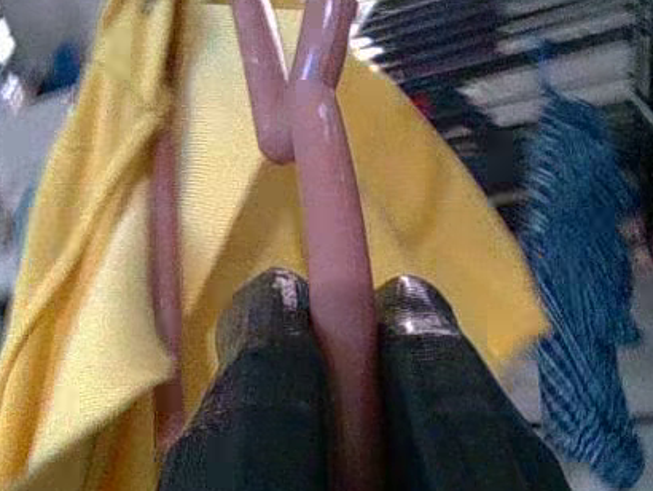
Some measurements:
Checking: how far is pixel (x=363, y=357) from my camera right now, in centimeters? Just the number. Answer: 7.8
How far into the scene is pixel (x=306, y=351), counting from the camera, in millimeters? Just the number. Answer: 71
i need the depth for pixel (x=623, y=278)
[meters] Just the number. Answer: 0.779
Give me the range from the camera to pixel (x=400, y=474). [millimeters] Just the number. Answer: 65
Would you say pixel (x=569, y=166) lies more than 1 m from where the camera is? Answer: No
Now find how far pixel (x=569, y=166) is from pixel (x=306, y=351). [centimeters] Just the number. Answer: 69.7
